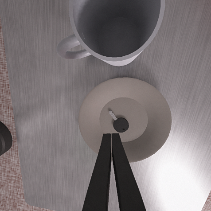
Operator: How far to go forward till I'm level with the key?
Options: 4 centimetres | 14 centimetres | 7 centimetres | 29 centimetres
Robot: 7 centimetres
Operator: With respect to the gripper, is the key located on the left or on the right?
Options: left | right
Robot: right
